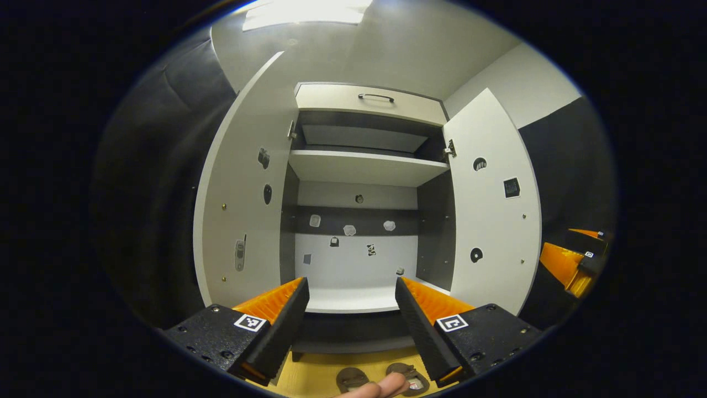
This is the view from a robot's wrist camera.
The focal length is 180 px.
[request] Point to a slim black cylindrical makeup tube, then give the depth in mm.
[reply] Slim black cylindrical makeup tube not visible.
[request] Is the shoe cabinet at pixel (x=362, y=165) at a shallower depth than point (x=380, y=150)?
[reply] Yes.
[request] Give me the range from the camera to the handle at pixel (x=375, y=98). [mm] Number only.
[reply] 489
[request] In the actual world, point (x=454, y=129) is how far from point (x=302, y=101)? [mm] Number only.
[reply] 473
